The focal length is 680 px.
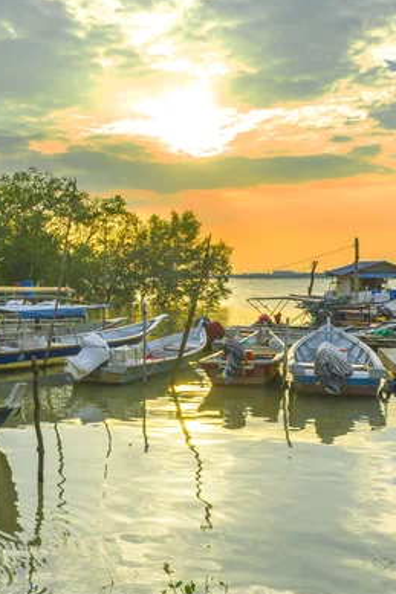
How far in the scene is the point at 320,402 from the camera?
23677 mm

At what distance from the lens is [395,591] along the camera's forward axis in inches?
349

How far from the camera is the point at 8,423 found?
62.6ft

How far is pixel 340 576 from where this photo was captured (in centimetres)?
928

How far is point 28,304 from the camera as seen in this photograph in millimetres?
38268

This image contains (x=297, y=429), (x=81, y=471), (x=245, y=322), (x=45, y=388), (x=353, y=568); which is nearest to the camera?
(x=353, y=568)

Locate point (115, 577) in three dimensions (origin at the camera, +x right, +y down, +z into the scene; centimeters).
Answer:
(-109, 370, 909)

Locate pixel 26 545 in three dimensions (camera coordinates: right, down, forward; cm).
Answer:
(-257, 373, 1024)

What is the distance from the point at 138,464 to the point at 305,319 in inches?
1697

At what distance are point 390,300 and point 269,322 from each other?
20.6 metres

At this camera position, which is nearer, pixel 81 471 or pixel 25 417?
pixel 81 471

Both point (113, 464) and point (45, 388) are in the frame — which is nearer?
point (113, 464)

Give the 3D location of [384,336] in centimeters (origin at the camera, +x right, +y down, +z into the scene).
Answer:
(976, 207, 3644)

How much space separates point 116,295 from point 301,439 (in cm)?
4665

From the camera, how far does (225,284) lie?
69425 mm

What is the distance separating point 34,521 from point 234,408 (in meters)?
11.9

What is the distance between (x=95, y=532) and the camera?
424 inches

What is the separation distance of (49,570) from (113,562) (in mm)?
885

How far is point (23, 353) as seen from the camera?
29359 mm

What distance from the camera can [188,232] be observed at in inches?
2658

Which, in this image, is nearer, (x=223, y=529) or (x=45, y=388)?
(x=223, y=529)

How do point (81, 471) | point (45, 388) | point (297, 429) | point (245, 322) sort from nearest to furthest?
point (81, 471), point (297, 429), point (45, 388), point (245, 322)

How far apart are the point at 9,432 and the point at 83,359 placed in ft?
24.2
